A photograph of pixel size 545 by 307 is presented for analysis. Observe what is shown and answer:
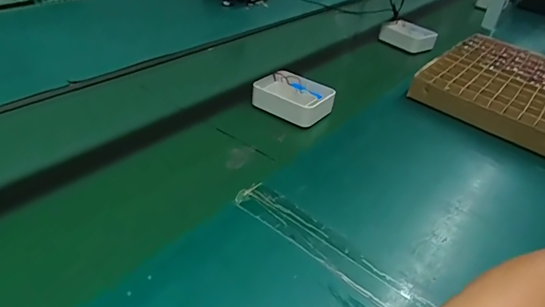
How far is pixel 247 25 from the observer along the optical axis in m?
1.199

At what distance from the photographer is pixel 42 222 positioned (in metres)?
0.496

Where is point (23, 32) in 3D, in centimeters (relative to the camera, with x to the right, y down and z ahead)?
(-51.2, -24.8, 86.4)

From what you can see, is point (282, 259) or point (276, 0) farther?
point (276, 0)

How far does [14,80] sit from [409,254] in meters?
0.779

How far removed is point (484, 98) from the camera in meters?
0.750

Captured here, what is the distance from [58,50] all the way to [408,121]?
2.520 feet

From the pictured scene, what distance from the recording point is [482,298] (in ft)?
1.153

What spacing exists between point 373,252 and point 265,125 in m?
0.295

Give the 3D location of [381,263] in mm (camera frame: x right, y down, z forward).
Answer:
(126, 127, 483)

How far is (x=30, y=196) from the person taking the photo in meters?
0.526

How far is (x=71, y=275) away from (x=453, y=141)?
61.2cm

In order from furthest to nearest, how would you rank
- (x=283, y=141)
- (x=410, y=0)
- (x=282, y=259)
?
(x=410, y=0) > (x=283, y=141) > (x=282, y=259)

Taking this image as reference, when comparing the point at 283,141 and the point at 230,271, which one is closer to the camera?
the point at 230,271

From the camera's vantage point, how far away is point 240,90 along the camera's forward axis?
0.757 m

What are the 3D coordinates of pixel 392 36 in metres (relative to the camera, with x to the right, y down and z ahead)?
(0.311, -0.302, 1.089)

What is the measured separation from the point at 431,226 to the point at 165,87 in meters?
0.491

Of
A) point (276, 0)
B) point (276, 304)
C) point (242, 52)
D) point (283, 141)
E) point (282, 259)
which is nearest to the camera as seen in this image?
point (276, 304)

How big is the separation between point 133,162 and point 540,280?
0.493m

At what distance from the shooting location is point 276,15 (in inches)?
47.01

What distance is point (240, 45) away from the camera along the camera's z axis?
140.5cm

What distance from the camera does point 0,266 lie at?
1.463 ft

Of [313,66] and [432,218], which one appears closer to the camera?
[432,218]
